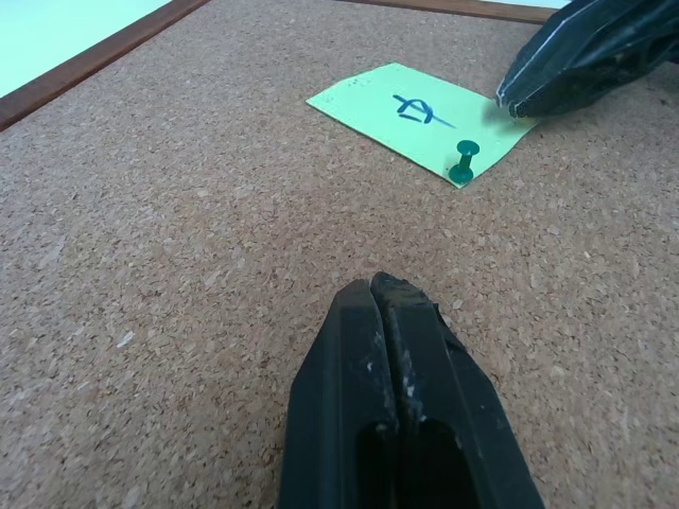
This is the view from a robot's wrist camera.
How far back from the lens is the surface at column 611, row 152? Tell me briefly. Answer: The surface at column 611, row 152 appears at a camera distance of 5.7 inches.
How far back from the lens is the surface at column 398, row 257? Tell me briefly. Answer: The surface at column 398, row 257 appears at a camera distance of 4.6 inches.
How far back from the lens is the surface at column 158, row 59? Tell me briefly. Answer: The surface at column 158, row 59 appears at a camera distance of 7.8 inches.
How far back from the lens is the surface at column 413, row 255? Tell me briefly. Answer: The surface at column 413, row 255 appears at a camera distance of 4.6 inches.
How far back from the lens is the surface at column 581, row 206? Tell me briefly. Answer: The surface at column 581, row 206 appears at a camera distance of 5.0 inches.
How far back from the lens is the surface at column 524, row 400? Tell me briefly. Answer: The surface at column 524, row 400 appears at a camera distance of 3.5 inches.
